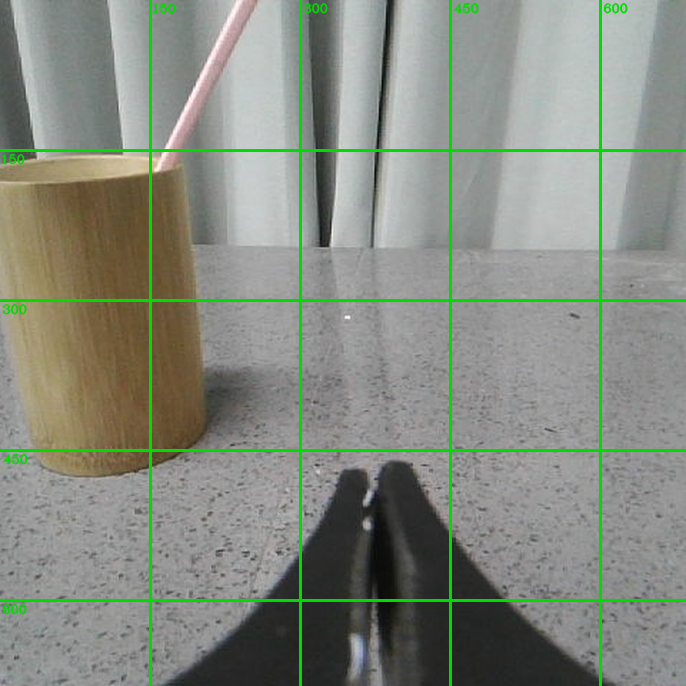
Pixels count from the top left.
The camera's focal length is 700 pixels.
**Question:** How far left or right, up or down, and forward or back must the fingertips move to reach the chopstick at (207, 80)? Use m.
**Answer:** Roughly 0.076 metres left, 0.063 metres up and 0.223 metres forward.

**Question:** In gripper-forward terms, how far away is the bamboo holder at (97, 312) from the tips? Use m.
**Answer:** Estimated 0.167 metres.

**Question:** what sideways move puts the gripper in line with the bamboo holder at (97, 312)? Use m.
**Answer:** Just about 0.114 metres left.

